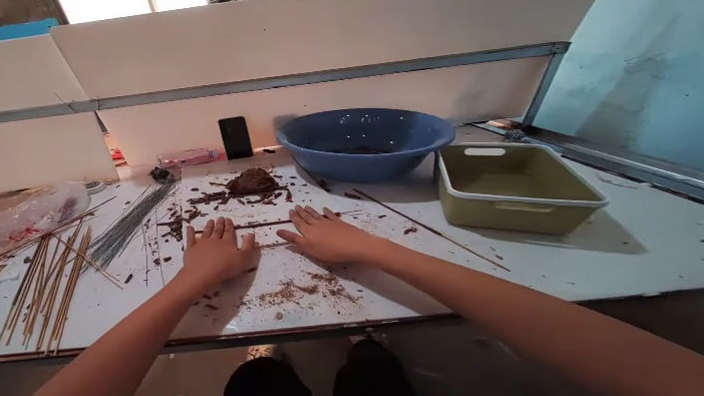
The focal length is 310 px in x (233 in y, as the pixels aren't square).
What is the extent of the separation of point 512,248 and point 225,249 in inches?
17.56

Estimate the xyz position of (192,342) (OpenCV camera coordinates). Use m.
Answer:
(-0.189, 0.238, 0.358)

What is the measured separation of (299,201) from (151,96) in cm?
53.5

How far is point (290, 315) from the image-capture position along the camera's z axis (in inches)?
16.71

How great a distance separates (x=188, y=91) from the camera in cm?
66.9

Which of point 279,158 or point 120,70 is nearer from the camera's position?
point 120,70

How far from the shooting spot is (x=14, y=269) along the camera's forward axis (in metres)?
0.423

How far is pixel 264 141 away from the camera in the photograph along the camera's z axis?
3.685 ft

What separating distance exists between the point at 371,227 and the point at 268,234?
0.186 m

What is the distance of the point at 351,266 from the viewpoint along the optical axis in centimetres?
51.5

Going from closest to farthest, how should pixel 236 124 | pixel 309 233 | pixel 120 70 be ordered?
pixel 309 233 < pixel 120 70 < pixel 236 124

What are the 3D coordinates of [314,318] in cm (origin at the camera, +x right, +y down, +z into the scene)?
(-5.0, 20.5, 42.6)

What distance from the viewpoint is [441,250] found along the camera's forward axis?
0.582 m

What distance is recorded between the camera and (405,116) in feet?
2.938

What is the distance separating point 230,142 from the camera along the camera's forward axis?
0.856 meters

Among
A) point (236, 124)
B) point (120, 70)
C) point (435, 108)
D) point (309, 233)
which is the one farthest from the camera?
point (435, 108)

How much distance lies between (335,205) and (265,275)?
0.259 meters

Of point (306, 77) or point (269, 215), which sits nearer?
point (269, 215)

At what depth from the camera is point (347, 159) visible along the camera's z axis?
74.8cm

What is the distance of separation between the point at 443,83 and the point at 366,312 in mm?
897

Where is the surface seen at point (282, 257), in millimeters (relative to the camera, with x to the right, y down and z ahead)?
(-113, 132, 521)

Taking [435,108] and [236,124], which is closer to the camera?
[236,124]

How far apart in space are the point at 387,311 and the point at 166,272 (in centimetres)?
33.4
